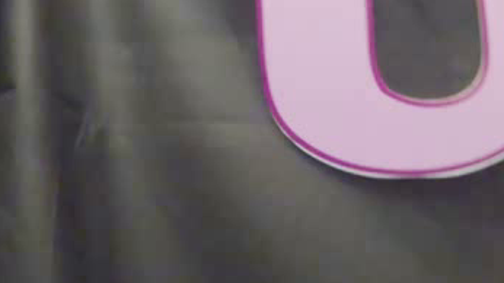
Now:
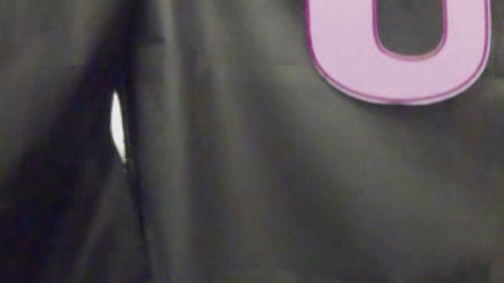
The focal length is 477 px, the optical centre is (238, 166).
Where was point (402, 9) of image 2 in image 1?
[413, 21]
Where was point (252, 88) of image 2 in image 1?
[173, 159]
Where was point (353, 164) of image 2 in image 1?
[343, 277]
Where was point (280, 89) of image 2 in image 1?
[217, 164]
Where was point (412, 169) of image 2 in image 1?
[439, 280]
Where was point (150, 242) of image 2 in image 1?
out of view
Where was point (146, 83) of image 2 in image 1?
out of view
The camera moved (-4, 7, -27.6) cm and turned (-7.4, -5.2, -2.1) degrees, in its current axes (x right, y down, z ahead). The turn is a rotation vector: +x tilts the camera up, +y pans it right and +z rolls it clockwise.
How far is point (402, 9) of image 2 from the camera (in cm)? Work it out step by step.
Match in image 1: (413, 21)
Lens distortion: too large to triangulate
Estimated depth ≈ 61.9 cm
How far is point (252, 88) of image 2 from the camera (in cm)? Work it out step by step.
Match in image 1: (173, 159)
Lens distortion: too large to triangulate
Estimated depth ≈ 71.3 cm
